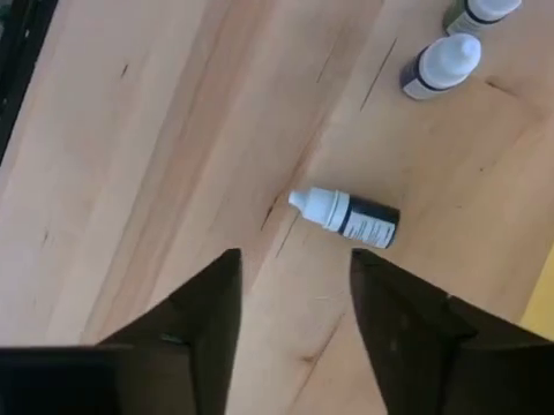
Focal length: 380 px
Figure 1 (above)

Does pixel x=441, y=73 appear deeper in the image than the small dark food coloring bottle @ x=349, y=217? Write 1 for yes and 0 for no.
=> 0
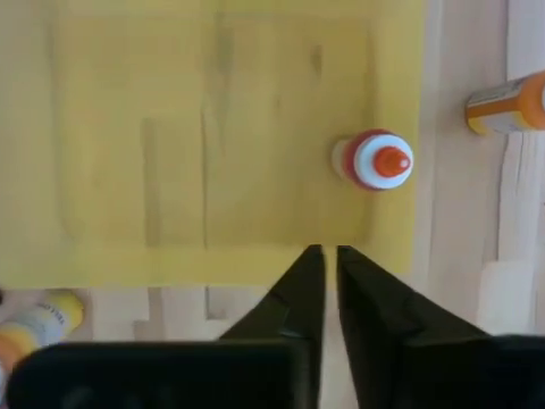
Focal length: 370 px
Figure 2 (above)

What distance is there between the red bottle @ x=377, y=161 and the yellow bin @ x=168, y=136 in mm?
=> 166 mm
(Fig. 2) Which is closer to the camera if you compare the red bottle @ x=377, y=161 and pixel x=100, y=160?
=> the red bottle @ x=377, y=161
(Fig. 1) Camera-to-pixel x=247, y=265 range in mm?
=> 183 mm
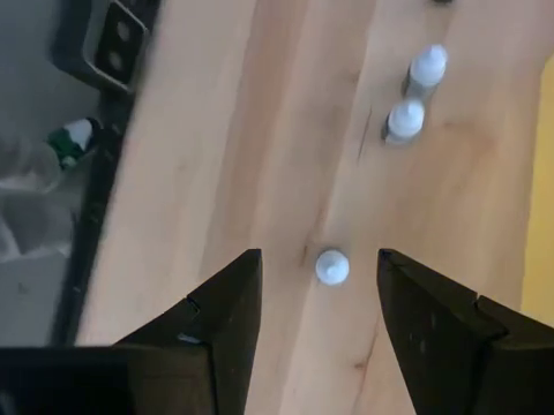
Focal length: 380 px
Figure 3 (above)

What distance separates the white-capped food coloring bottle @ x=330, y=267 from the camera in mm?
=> 205 mm
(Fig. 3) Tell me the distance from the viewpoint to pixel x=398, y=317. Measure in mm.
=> 93 mm
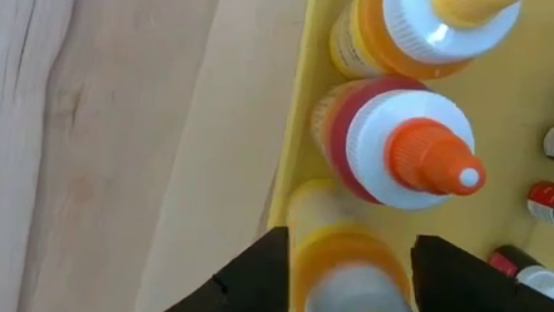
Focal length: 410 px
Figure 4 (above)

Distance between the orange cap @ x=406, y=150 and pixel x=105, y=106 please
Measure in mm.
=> 143 mm
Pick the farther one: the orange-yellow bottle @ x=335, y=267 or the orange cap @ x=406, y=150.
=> the orange-yellow bottle
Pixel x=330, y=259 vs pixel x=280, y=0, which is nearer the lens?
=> pixel x=330, y=259
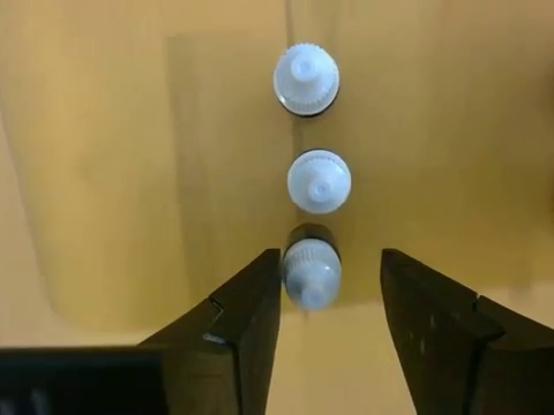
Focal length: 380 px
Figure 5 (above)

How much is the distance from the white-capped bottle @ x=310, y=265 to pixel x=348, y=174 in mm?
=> 26 mm
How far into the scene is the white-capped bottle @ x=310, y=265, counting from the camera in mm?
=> 100 mm
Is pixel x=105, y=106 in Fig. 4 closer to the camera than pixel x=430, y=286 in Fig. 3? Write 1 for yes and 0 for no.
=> 0
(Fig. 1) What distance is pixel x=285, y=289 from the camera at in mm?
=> 183 mm
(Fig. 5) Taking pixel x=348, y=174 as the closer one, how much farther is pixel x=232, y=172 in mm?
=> 40 mm
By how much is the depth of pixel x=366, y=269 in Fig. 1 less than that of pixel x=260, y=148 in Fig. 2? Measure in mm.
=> 180 mm
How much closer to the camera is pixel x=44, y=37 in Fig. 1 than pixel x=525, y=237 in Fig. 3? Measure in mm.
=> 37 mm
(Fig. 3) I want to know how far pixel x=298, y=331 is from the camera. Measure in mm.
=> 231 mm
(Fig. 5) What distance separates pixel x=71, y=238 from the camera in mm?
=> 150 mm
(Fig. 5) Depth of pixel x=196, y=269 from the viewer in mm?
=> 148 mm
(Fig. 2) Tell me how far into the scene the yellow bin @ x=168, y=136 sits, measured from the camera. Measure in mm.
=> 279 mm
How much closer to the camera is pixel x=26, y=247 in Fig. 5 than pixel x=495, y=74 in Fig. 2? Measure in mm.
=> 114 mm
